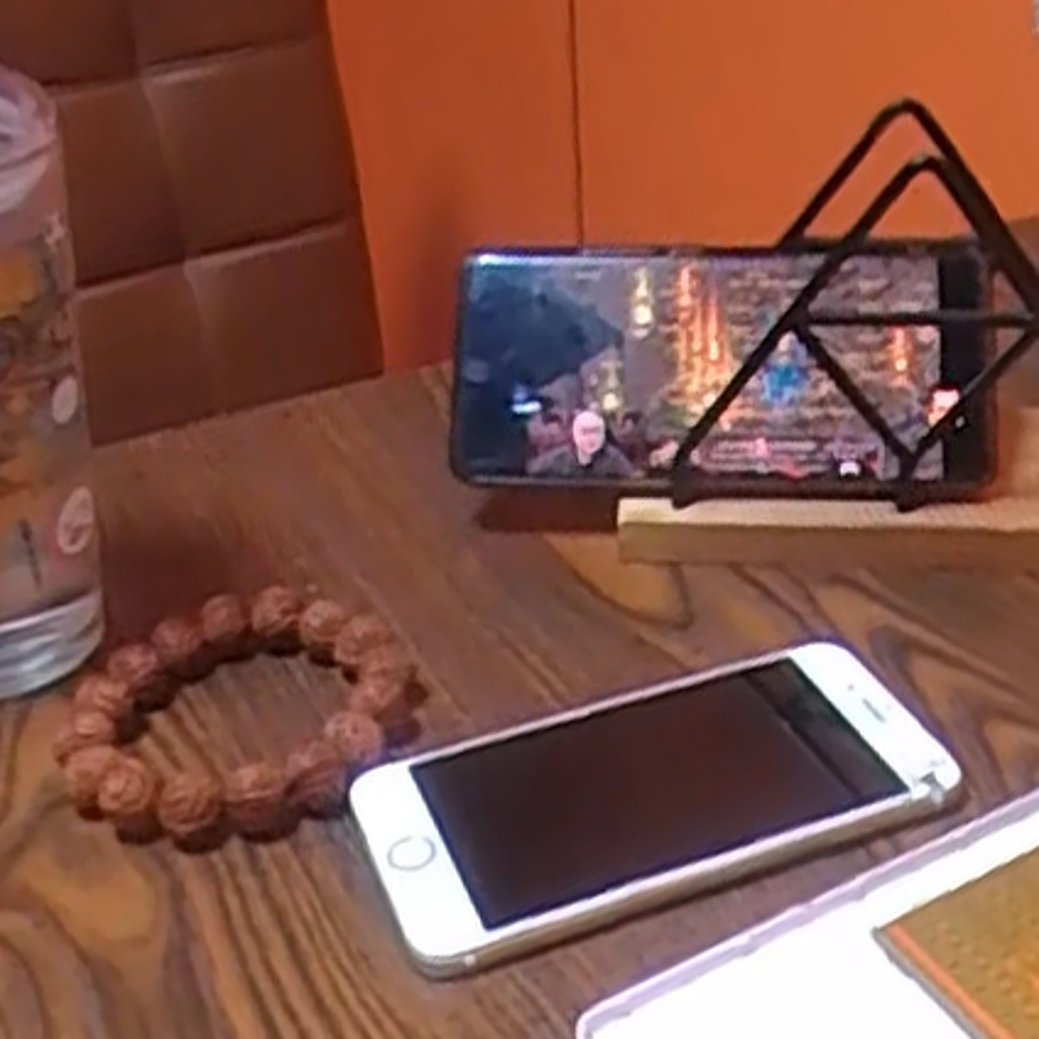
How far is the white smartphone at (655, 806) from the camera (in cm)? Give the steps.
Opposite edges: (377, 885), (908, 707)
Real span parallel to the image plane ≈ 13.3 cm
Span in pixels = √((908 - 377)² + (885 - 707)²) = 560 px
Focal length ≈ 1570 px
Depth = focal length × real span / span in pixels = 1570 × 13.3 / 560 = 37.3 cm
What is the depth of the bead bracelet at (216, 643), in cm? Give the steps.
Opposite edges: (69, 798), (407, 651)
Real span parallel to the image plane ≈ 9.4 cm
Span in pixels = √((407 - 69)² + (798 - 651)²) = 369 px
Depth = focal length × real span / span in pixels = 1570 × 9.4 / 369 = 40.0 cm
